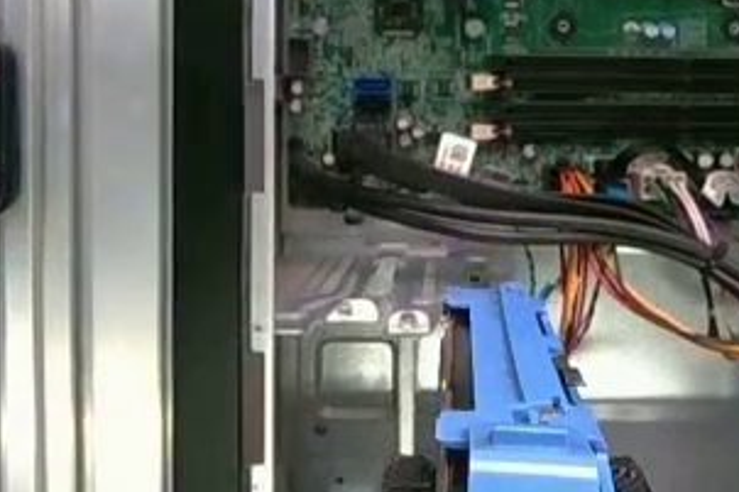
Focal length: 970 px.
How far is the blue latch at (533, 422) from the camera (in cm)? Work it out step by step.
True span ≈ 2.4 cm
Endpoints: (438, 426), (592, 420)
Apparent span = √((592 - 438)² + (426 - 420)²) = 154 px
Depth = focal length · true span / apparent span = 970 · 2.4 / 154 = 15.1 cm
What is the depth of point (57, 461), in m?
0.44
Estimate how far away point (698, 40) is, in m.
0.42
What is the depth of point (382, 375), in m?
0.44
